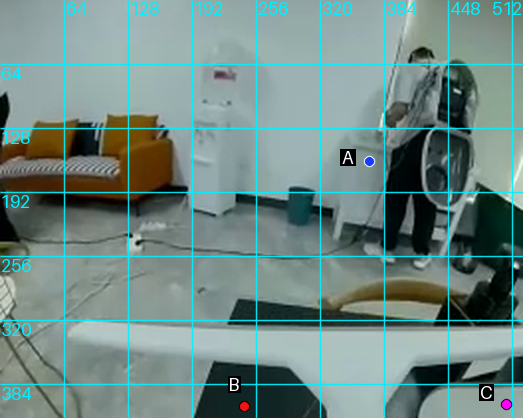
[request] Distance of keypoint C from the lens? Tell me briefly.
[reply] Approximately 0.6 feet.
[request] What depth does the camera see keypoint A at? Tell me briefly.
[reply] 6.7 feet.
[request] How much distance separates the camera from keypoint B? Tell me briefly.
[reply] About 0.7 feet.
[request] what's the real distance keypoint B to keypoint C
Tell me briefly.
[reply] Approximately 0.9 feet.
